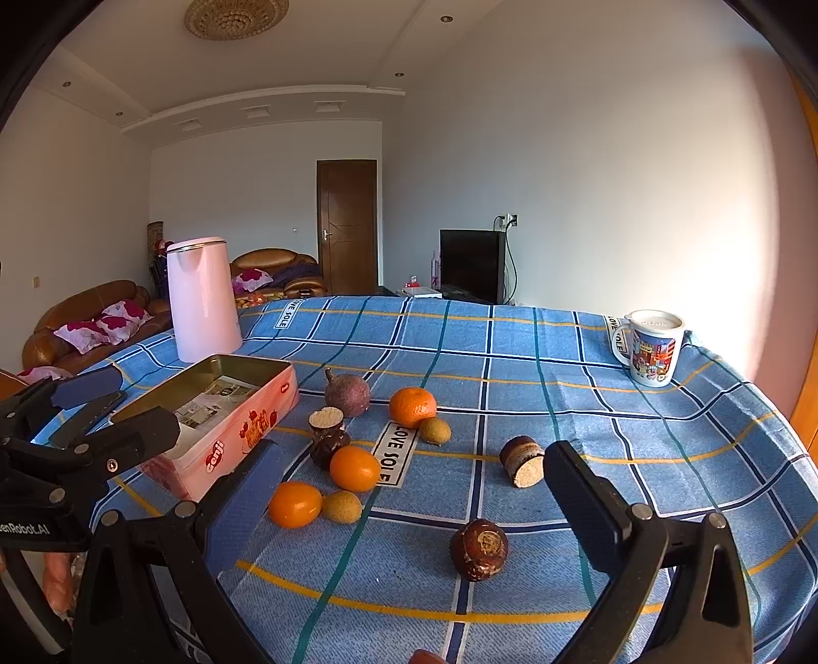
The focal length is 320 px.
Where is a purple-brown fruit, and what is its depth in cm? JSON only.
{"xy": [347, 393], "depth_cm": 31.3}
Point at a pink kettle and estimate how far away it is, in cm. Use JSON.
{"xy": [203, 301], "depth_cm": 44.9}
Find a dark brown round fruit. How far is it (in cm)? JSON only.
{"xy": [478, 547], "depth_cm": 15.5}
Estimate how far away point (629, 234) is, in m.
0.99
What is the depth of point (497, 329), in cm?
51.1
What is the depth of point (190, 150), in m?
2.88
